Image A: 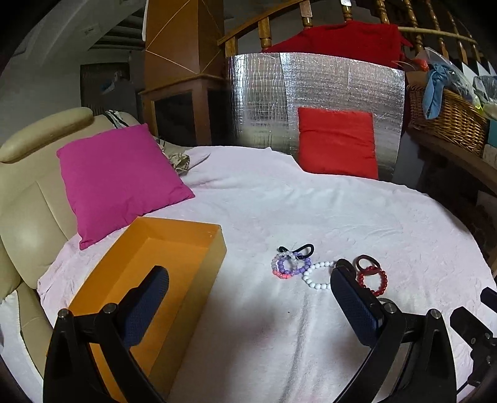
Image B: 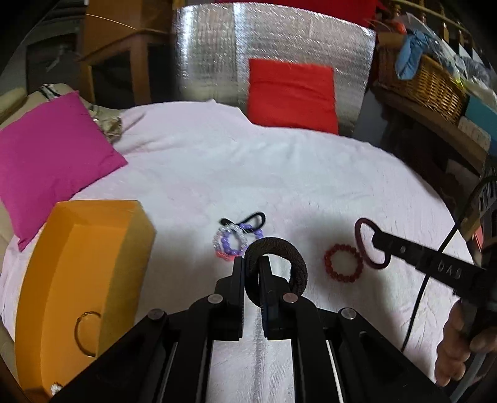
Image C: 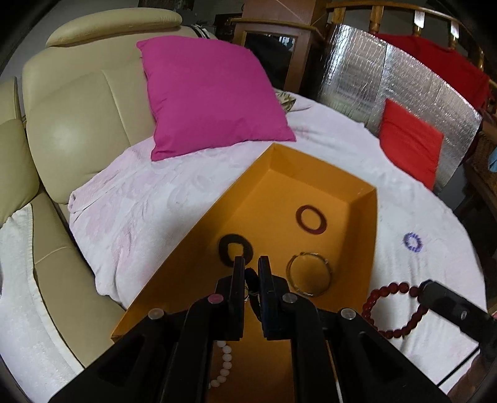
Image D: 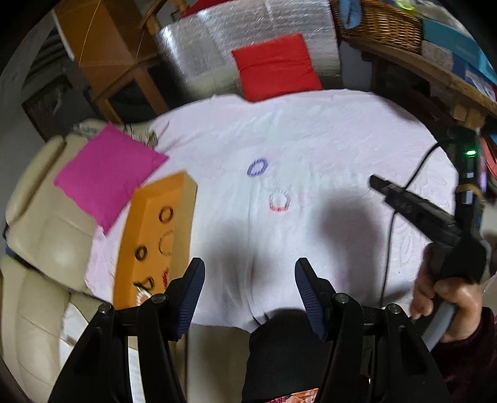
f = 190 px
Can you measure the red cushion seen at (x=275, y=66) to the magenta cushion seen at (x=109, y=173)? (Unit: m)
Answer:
It's about 0.903 meters.
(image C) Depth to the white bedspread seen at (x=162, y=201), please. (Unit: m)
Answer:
About 0.286 meters from the camera.
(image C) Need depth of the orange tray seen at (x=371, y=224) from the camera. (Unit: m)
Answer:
Estimated at 0.233 meters.
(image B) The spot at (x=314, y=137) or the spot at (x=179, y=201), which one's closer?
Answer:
It looks like the spot at (x=179, y=201) is nearer.
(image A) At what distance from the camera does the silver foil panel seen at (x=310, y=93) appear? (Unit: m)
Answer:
Around 0.823 meters.
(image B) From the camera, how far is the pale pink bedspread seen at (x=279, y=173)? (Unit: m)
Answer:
It's 0.380 meters away.
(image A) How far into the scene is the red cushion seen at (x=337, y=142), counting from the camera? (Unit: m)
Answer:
0.779 meters, roughly.
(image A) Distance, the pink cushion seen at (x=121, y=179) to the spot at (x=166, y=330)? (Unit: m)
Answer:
roughly 0.424 meters
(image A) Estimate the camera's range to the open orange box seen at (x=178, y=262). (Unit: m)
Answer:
Somewhere near 0.323 meters.
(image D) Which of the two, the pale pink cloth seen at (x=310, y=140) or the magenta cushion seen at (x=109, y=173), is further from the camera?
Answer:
It would be the magenta cushion.
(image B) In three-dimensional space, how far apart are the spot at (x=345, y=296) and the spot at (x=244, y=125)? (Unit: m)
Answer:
roughly 0.527 meters
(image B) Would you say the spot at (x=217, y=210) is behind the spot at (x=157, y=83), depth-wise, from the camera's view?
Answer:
No
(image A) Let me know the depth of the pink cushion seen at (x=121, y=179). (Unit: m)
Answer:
Roughly 0.447 meters from the viewpoint.
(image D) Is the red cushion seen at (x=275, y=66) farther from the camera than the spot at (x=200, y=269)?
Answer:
Yes
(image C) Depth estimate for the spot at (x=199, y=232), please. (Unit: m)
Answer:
It's 0.208 meters away.
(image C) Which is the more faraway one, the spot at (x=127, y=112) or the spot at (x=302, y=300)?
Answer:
The spot at (x=127, y=112) is further away.
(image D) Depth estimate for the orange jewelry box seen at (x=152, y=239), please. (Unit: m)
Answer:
0.458 meters from the camera.
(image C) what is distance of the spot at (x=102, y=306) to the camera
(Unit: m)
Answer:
It's 0.183 meters away.
